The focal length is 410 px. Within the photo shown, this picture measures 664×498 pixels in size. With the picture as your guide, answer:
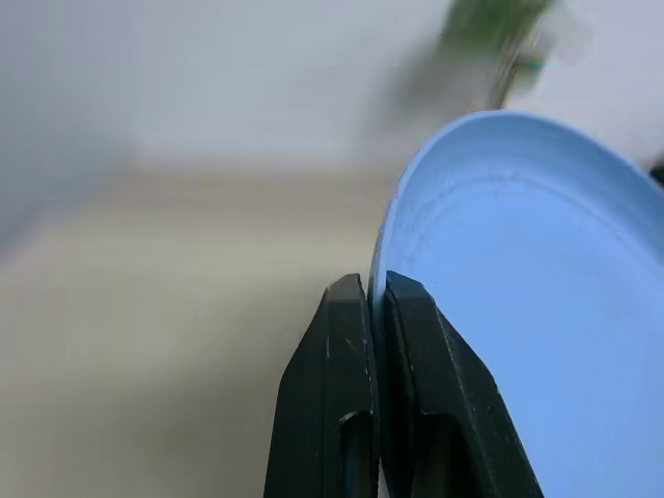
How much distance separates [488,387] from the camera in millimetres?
65

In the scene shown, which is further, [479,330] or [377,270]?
[479,330]

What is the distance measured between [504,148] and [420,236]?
61 mm

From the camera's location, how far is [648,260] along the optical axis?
0.184 meters

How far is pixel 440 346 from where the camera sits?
0.224ft

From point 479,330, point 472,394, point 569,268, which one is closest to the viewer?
point 472,394

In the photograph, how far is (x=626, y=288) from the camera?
0.578 ft

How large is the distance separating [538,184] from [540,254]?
0.106 feet

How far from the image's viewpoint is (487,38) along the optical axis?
458mm

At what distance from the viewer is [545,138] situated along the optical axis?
16.8 cm

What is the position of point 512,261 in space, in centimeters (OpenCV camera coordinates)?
(6.7, 0.4, 15.2)

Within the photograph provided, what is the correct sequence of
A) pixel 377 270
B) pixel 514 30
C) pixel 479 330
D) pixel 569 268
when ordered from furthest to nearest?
pixel 514 30 → pixel 569 268 → pixel 479 330 → pixel 377 270

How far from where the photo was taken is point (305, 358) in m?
0.069

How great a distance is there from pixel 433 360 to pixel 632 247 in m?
0.171

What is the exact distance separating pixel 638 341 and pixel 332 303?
0.511ft

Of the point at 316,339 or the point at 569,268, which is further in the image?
the point at 569,268

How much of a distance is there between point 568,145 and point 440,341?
145mm

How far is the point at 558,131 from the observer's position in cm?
16.8

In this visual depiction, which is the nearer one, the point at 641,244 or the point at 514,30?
the point at 641,244

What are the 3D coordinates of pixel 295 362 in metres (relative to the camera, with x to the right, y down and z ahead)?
(-0.006, 0.019, 0.069)

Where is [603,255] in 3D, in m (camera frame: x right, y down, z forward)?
(0.120, 0.002, 0.178)

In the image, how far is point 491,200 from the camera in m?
0.158
